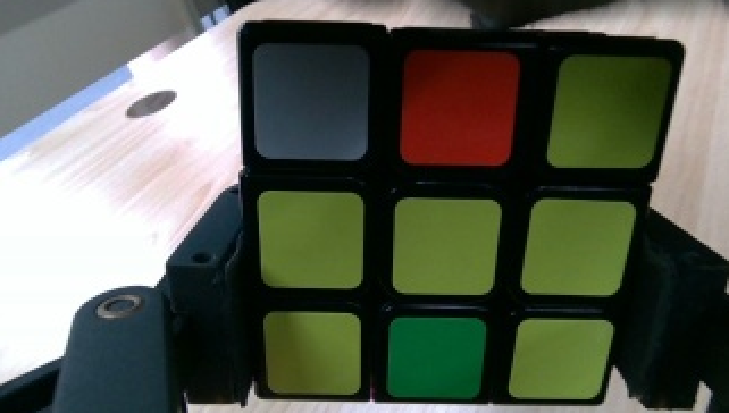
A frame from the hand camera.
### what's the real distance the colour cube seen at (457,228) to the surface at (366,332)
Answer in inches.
0.9 inches.

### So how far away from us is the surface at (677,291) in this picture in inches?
2.7 inches.

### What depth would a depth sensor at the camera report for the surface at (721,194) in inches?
8.6 inches.

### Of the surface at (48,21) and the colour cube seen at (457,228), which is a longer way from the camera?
The surface at (48,21).

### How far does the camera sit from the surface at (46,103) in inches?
56.6 inches.

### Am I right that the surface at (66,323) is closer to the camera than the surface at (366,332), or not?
No.

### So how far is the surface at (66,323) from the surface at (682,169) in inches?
12.5 inches.

